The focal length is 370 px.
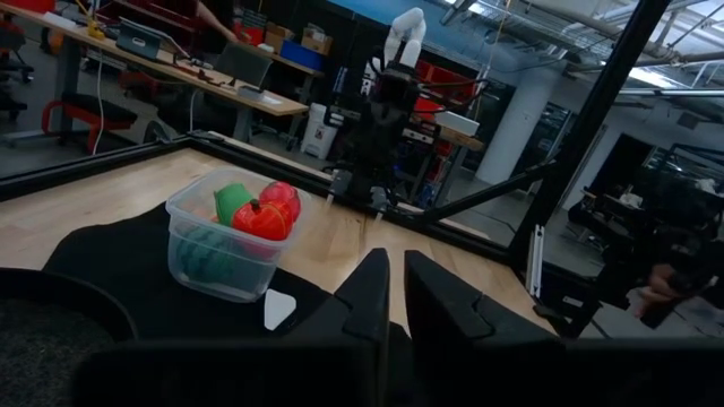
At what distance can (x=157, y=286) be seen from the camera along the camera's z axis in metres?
0.342

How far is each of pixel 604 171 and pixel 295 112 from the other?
4295mm

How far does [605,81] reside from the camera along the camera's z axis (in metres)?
0.676

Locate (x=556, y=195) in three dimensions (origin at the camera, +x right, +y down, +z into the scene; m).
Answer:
(0.393, -0.024, 0.750)

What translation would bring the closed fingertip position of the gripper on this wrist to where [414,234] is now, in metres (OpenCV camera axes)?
(0.093, 0.040, 0.659)

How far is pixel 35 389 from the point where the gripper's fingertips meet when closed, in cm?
25.5

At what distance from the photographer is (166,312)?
31.8cm

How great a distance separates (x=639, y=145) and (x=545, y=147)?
3.718 feet

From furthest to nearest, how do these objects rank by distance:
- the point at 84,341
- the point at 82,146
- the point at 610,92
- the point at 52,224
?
the point at 82,146, the point at 610,92, the point at 52,224, the point at 84,341

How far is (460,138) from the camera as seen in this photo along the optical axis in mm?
2551

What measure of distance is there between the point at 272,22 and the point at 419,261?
5.068 meters

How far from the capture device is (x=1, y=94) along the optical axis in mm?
2348

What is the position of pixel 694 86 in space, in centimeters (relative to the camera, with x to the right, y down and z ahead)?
(387.2, -141.4, 426.4)

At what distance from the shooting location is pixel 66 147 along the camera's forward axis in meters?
2.373

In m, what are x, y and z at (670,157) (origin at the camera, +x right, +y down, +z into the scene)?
(3.789, -0.606, 4.493)

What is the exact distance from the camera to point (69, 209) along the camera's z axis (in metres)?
0.407

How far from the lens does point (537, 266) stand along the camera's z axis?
0.732 metres

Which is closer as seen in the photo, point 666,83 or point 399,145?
point 399,145

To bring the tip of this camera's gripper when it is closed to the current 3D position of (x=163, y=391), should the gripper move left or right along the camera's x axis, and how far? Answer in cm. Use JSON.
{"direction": "left", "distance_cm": 3.0}

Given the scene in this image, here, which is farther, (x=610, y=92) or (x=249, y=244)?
(x=610, y=92)

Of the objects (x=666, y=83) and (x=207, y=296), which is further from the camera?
(x=666, y=83)

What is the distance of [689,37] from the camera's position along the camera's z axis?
374.9cm

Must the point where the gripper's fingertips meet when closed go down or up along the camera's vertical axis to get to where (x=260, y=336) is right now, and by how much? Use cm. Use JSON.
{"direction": "down", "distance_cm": 10.0}

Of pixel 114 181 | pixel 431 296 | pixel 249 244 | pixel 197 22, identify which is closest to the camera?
pixel 431 296

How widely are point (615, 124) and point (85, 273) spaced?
5652mm

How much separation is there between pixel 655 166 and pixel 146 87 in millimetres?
5743

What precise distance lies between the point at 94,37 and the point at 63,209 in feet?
7.325
